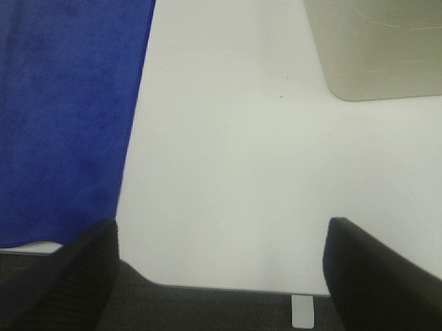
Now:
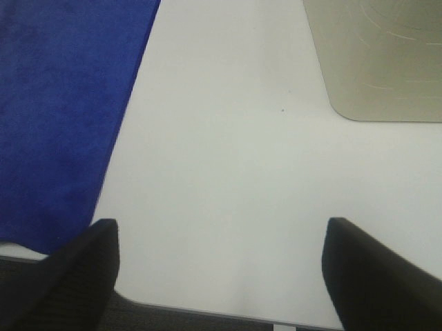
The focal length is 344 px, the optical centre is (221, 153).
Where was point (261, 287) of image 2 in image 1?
[269, 265]
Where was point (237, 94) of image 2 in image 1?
[238, 85]
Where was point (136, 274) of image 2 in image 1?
[159, 261]
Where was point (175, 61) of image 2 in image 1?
[176, 57]
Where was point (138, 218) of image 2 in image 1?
[156, 211]
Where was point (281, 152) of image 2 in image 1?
[282, 139]
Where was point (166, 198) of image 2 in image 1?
[179, 191]
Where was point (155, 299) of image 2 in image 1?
[177, 281]
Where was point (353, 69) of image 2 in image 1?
[346, 55]
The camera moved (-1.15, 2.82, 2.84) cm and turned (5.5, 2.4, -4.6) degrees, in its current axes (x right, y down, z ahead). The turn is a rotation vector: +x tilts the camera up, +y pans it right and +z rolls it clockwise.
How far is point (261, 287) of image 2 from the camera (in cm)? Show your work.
Same point in image 1: (269, 265)
Lens distortion: small
Without the rotation = (269, 265) rotated by (-5.5, -2.4, 4.6) degrees = (245, 305)
Shift in y = 305 − 287 = 18 px
Pixels from centre = 305 − 153 = 152 px
Depth = (focal length × move down − pixels from centre × move ahead) ÷ shift = (344 × 2.82 − 152 × 2.84) ÷ 18 = (970.08 − 431.68) ÷ 18 = 538.4 ÷ 18 = 29.9 cm
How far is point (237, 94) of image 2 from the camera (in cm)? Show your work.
Same point in image 1: (238, 85)
Lens distortion: small
Without the rotation = (238, 85) rotated by (-5.5, -2.4, 4.6) degrees = (227, 120)
Shift in y = 120 − 94 = 26 px
Pixels from centre = 120 − 153 = -33 px
Depth = (focal length × move down − pixels from centre × move ahead) ÷ shift = (344 × 2.82 − (-33) × 2.84) ÷ 26 = (970.08 − (-93.72)) ÷ 26 = 1063.8 ÷ 26 = 40.9 cm
